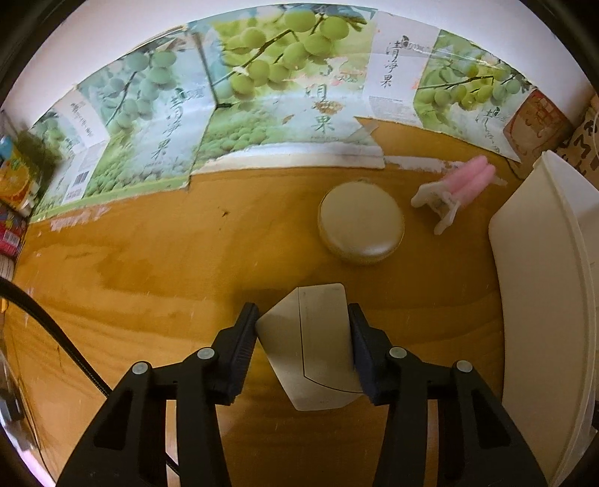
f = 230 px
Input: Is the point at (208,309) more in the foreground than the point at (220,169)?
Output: Yes
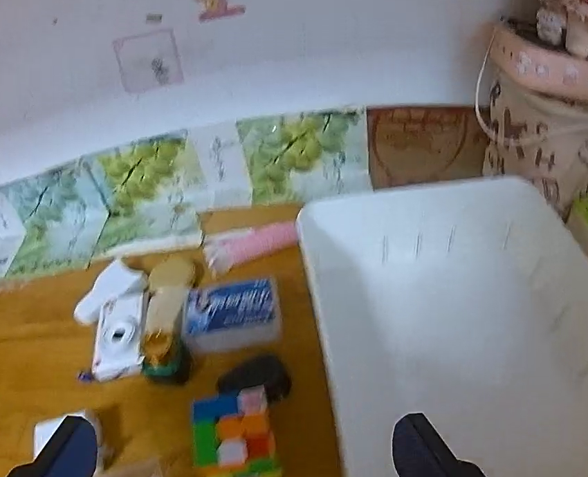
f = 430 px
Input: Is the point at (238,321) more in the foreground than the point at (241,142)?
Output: Yes
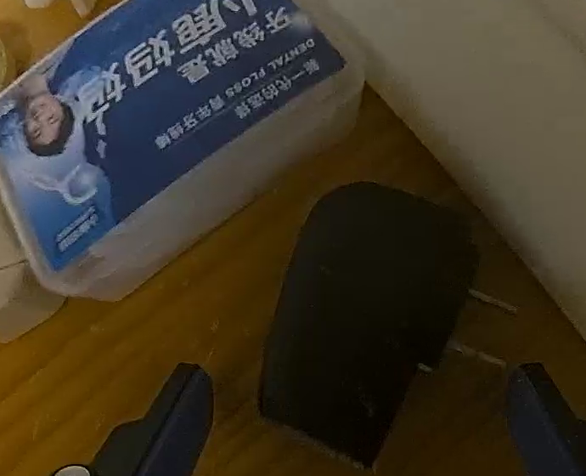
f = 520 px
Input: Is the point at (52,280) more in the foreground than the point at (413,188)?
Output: Yes
